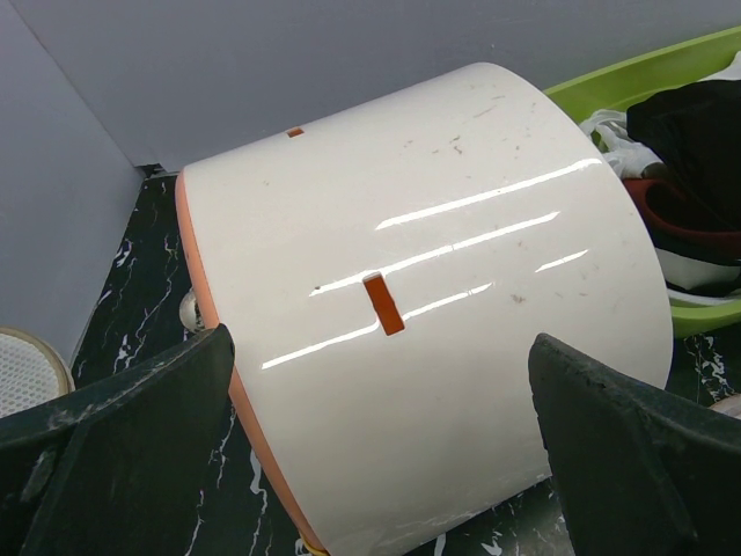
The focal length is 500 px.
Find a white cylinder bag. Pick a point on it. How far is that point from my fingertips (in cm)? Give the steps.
Where the fingertips would meet: at (378, 346), depth ~ 14.9 cm
White cylinder bag: at (416, 232), depth ~ 18.9 cm
Forward = object depth - fingertip depth = 18.9 - 14.9 = 4.0 cm
Right of the fingertips ~ 1.4 cm
Down from the fingertips ~ -3.8 cm
Straight-line distance = sqrt(forward**2 + right**2 + down**2) = sqrt(4.0**2 + 1.4**2 + (-3.8)**2) = 5.7 cm
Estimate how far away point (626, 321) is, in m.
0.192
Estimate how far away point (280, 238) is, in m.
0.192
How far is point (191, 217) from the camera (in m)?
0.203
